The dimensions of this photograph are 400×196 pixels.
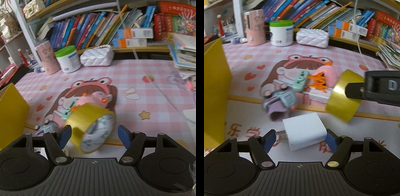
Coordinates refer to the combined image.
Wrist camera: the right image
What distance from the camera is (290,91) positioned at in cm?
18.1

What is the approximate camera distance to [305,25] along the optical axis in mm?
481

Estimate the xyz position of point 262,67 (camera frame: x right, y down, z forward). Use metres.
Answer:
(-0.110, -0.086, 0.296)

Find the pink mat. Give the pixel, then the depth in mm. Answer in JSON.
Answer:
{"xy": [255, 60], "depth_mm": 327}

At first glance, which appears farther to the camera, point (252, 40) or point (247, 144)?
point (252, 40)

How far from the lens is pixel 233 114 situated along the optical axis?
189 mm

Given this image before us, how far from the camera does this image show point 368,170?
4.6 cm

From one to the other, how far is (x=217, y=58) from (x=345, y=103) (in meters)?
0.253

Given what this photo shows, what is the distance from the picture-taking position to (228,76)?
9.48 inches

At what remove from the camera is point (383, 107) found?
0.221 m

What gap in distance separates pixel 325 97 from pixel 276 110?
3.81 inches

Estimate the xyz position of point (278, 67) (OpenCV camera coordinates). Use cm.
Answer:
(-6.6, -8.6, 30.0)

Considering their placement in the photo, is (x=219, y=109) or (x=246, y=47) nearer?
(x=219, y=109)

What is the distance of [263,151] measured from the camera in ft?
0.240

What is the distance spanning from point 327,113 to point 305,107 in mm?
43

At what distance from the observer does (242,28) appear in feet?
1.411

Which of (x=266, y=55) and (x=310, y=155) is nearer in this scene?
(x=310, y=155)
